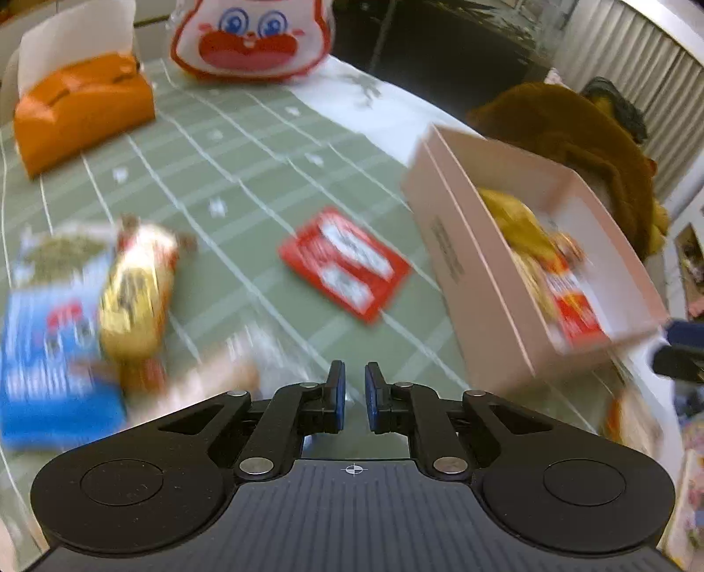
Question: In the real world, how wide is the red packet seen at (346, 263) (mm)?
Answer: 73 mm.

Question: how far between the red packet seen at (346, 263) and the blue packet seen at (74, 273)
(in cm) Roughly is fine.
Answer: 17 cm.

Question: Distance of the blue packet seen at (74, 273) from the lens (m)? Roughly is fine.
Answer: 0.14 m.

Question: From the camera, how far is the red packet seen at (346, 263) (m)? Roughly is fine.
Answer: 0.21 m.

